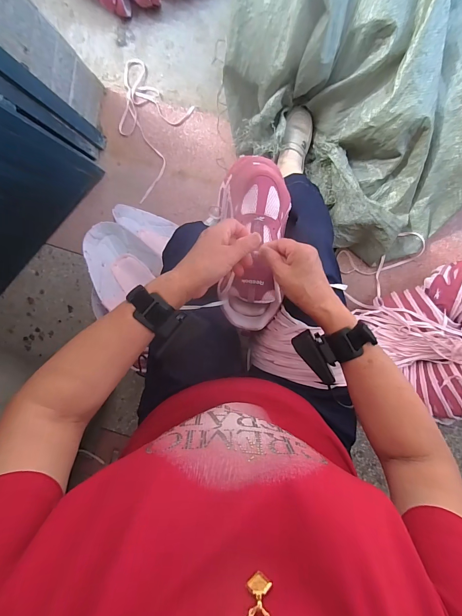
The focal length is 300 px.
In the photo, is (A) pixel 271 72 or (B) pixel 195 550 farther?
(A) pixel 271 72

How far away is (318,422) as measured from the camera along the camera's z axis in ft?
1.35

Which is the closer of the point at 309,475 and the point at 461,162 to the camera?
the point at 309,475

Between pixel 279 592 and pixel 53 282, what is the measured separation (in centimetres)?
102.8

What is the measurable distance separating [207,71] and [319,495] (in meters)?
1.12

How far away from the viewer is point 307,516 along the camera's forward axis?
0.20 m

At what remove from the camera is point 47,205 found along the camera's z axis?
0.86 m

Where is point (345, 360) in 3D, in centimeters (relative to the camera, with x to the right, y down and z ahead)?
(13.5, 6.2, 34.8)

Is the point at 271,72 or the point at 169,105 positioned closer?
the point at 271,72

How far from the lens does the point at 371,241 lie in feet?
2.58

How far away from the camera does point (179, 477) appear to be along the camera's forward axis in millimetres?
216

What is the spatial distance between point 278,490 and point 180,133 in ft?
3.13

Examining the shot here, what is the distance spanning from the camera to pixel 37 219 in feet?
2.88

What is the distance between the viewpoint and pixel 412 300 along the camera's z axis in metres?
0.76

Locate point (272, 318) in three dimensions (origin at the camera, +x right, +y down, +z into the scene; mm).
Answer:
(71, 18, 505)

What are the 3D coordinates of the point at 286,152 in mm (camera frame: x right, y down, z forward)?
(144, -399, 765)

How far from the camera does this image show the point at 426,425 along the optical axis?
29.9 cm

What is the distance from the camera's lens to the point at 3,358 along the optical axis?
2.474ft

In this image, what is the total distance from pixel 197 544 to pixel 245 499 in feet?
0.13

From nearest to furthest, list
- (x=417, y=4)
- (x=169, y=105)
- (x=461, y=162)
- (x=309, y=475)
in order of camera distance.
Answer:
1. (x=309, y=475)
2. (x=417, y=4)
3. (x=461, y=162)
4. (x=169, y=105)

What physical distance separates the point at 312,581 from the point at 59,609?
136mm

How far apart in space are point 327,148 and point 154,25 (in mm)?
694

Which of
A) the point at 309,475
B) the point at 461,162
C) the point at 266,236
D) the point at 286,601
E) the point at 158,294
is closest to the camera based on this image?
the point at 286,601
